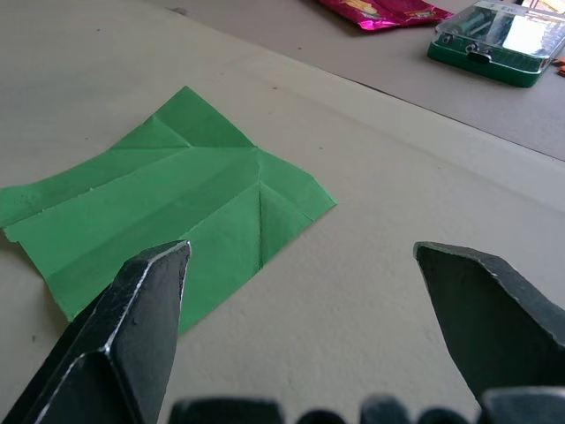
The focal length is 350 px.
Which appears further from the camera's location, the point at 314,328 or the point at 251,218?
the point at 251,218

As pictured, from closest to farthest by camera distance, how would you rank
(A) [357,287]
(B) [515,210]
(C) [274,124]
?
(A) [357,287] → (B) [515,210] → (C) [274,124]

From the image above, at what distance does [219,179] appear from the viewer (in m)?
0.203

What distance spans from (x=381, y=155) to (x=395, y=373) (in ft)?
0.448

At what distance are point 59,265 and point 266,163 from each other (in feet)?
0.398

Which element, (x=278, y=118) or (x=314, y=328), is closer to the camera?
(x=314, y=328)

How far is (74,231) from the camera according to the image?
6.74 inches

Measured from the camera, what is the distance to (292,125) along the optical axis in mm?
243

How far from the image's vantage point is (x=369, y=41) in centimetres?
35.1

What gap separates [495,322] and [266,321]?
95 mm

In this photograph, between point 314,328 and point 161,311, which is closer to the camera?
point 161,311

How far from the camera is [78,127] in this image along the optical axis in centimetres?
23.2

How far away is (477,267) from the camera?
76 millimetres

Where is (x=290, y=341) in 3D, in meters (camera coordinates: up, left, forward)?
(-0.054, -0.003, 0.141)

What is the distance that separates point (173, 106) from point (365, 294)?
0.181 m

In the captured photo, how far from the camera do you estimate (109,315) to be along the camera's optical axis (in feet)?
0.205

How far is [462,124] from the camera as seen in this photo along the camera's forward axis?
0.838 feet

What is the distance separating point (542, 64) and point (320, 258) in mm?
279

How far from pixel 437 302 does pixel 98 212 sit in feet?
0.545

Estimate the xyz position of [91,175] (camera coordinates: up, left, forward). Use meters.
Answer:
(0.020, 0.111, 0.198)

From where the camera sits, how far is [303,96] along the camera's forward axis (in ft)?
0.884

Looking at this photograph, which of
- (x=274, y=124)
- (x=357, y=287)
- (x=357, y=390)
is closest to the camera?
(x=357, y=390)

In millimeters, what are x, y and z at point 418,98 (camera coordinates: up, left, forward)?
(90, -110, 278)
